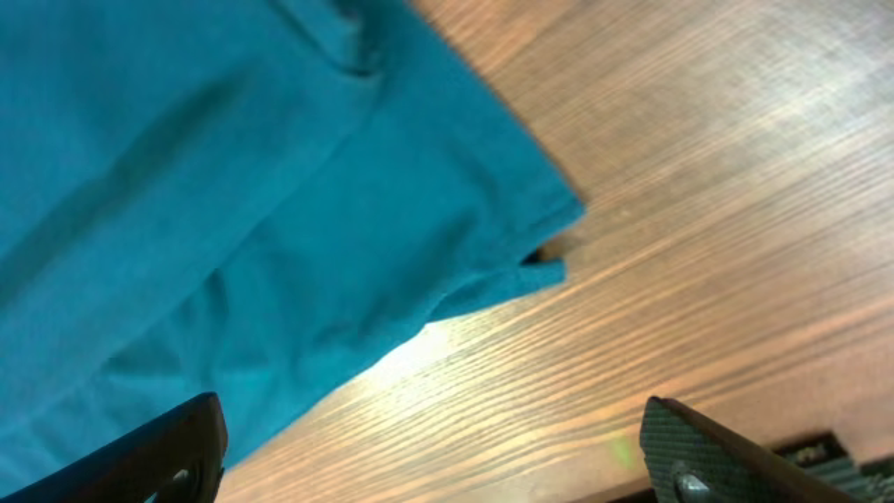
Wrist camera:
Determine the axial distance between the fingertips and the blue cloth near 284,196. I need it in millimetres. 120 mm
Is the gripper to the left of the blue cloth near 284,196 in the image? nope
